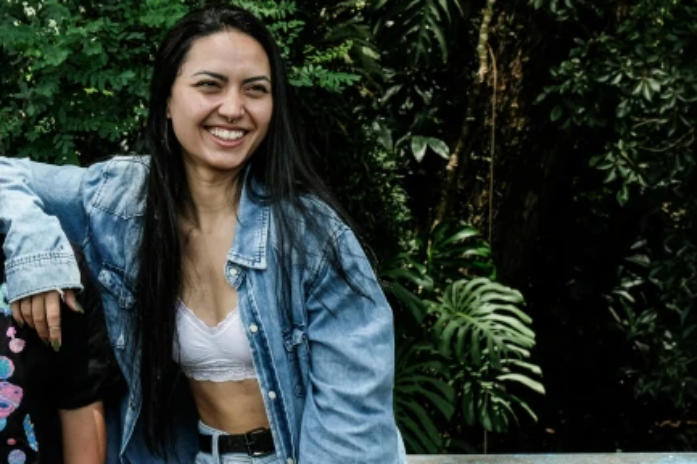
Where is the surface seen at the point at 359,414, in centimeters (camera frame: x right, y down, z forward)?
(2, 32, 226)

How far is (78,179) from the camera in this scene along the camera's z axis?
255cm

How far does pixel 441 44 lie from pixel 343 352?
113 inches

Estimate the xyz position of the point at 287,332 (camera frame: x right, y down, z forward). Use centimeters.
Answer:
(-11, 18, 235)

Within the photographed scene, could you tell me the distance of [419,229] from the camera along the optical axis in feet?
19.2

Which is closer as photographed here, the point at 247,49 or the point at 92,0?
the point at 247,49

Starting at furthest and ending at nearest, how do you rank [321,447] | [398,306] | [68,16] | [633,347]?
1. [633,347]
2. [398,306]
3. [68,16]
4. [321,447]

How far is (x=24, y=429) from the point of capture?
2.30 meters

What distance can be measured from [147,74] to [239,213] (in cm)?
129

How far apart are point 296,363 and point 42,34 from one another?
5.09 feet

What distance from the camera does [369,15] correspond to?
539 centimetres

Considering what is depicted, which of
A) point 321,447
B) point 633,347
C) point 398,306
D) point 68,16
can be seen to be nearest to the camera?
point 321,447

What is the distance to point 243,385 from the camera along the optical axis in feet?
7.77

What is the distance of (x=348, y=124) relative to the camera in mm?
4784

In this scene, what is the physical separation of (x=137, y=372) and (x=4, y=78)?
1.43m

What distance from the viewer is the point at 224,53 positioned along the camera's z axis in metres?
2.37

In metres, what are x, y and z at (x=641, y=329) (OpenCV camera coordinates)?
(1.18, 0.40, 5.35)

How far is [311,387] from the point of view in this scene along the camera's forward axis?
2.32m

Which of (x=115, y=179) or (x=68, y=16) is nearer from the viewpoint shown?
(x=115, y=179)

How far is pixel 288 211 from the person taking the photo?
2368 mm

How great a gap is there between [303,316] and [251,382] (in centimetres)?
16

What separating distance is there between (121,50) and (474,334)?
190 cm

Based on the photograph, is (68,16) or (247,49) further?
(68,16)
